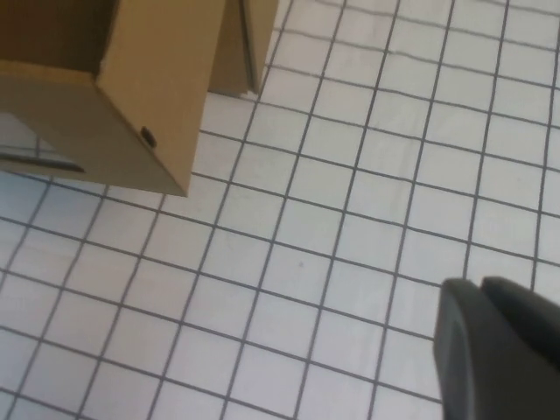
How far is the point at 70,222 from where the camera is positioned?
0.43m

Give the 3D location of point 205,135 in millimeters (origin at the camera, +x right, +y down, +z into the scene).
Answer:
(-58, -70, 455)

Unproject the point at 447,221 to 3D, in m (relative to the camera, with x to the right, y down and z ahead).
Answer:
(0.136, 0.004, 0.412)

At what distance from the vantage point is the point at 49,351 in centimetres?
39.2

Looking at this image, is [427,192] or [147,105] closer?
[147,105]

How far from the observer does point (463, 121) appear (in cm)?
44.6

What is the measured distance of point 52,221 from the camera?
433 mm

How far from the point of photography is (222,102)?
466 mm

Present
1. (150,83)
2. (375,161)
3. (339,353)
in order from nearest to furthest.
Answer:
(150,83) < (339,353) < (375,161)

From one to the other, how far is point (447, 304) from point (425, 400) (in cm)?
28.2

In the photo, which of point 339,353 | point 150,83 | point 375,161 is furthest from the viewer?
point 375,161

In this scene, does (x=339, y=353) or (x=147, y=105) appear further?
(x=339, y=353)

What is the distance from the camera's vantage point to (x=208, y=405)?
36.9 centimetres

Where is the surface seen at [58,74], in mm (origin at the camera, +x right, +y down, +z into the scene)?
(-70, -46, 175)

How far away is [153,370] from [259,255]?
114 millimetres

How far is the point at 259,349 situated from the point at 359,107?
0.22m

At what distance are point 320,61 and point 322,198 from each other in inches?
5.29

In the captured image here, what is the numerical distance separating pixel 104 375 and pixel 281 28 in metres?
0.34

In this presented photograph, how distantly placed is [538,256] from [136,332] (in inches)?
11.98

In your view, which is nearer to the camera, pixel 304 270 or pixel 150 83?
pixel 150 83

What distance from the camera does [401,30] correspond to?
48.5 centimetres

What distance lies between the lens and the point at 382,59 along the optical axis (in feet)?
1.55

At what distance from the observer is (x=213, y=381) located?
376 mm
